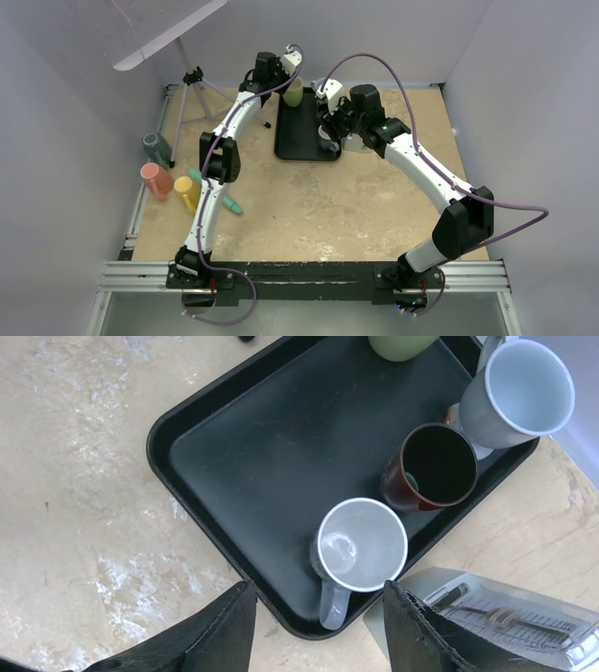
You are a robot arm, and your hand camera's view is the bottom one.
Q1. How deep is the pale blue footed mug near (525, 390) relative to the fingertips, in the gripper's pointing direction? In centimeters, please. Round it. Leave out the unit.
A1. 27

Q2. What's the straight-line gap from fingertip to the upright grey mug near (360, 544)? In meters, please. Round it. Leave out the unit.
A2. 0.22

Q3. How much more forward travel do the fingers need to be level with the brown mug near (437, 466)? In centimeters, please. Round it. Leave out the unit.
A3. 21

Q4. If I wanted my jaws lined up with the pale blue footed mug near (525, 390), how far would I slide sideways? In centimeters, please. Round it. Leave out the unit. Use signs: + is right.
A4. +19

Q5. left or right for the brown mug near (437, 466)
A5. right

